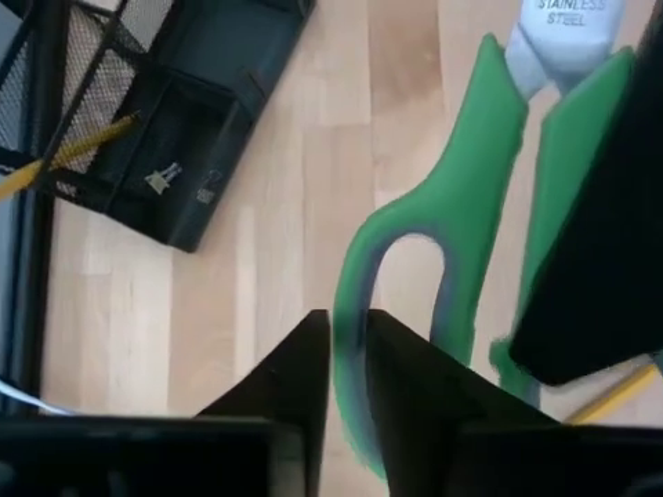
**Question:** What offset, measured in the gripper's frame, separates the fingertips from the green-handled scissors at pixel (466, 180)?
**Answer:** The move is 0.021 m right, 0.039 m up and 0.011 m back.

**Question:** For pointing straight at the pencil at pixel (24, 173), is the needed shift up or down in the camera frame?
**Answer:** That's a move up.

**Question:** Is the pencil at pixel (24, 173) on the left or right of the gripper as seen in the photo?
**Answer:** Pretty sure it's left.

**Question:** How deep is the pencil at pixel (24, 173) relative to the fingertips, in the gripper's pointing direction?
**Answer:** About 0.125 m, forward only.

